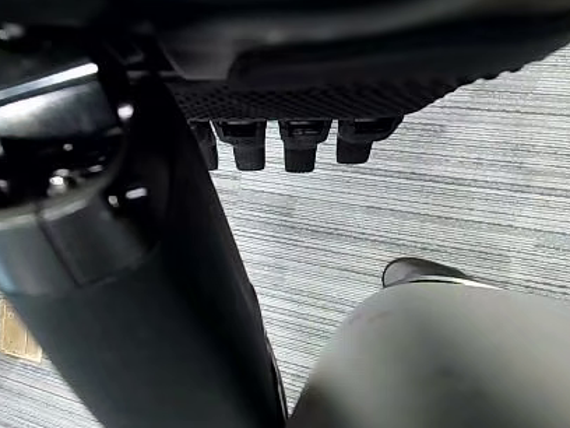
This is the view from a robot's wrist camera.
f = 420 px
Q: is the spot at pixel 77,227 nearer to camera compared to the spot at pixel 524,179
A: Yes
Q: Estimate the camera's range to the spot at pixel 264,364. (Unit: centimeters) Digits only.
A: 7.3
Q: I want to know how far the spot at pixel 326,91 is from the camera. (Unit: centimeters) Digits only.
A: 7.9
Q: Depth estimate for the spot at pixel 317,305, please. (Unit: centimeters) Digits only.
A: 61.6
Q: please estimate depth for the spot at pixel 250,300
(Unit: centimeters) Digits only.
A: 7.0
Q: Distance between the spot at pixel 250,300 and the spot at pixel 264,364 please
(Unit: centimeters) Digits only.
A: 1.3
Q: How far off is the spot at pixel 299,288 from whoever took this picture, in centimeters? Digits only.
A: 62.5
